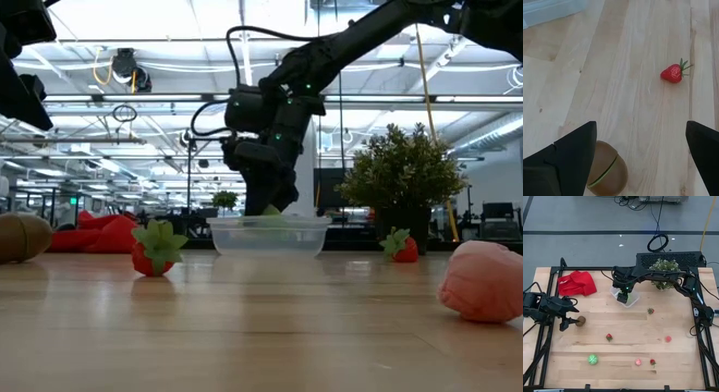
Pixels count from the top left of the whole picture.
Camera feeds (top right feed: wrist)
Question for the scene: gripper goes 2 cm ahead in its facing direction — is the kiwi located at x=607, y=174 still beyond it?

Yes.

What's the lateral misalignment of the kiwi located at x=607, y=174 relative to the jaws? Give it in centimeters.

3.2 cm to the left.

